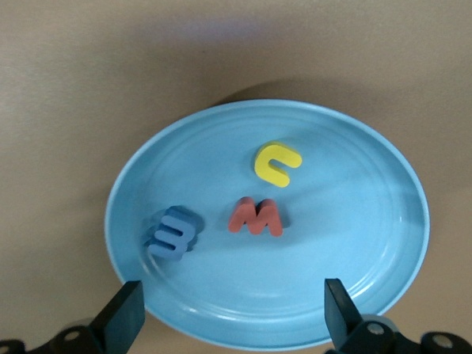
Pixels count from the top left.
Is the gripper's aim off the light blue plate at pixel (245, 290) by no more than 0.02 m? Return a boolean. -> false
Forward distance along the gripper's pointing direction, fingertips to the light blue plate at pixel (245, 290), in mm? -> Close to 67 mm.
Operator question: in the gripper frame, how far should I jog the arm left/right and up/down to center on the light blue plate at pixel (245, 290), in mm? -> It's 4 mm to the right and 39 mm down.
